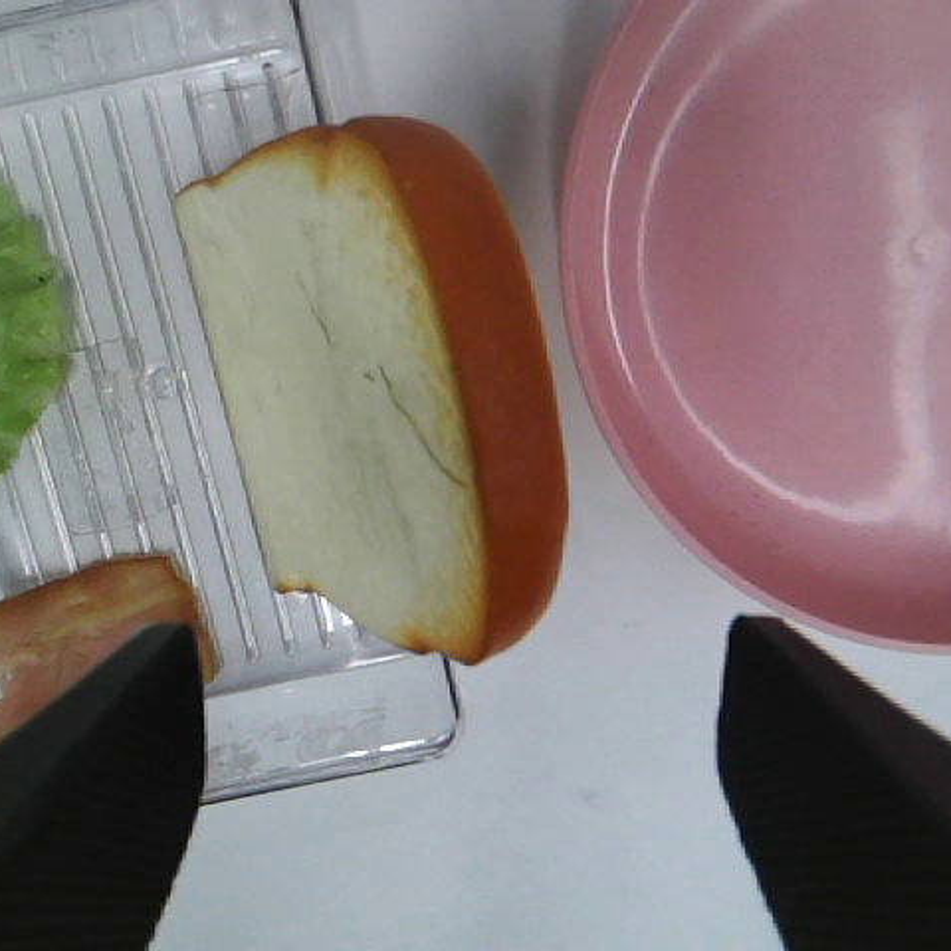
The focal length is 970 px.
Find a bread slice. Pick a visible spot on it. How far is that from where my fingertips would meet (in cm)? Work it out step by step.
Where the fingertips would meet: pixel (456, 688), depth ≈ 12.1 cm
Bread slice: pixel (357, 266), depth ≈ 17.1 cm
Ahead = object depth − fingertip depth = 17.1 − 12.1 = 5.0 cm
Right of the fingertips ≈ -1.7 cm
Down from the fingertips ≈ -6.1 cm
Total distance = √(ahead² + right² + down²) = √(5.0² + (-1.7)² + (-6.1)²) = 8.1 cm
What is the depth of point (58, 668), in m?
0.276
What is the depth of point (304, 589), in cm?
24.2
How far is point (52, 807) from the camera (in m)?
0.079
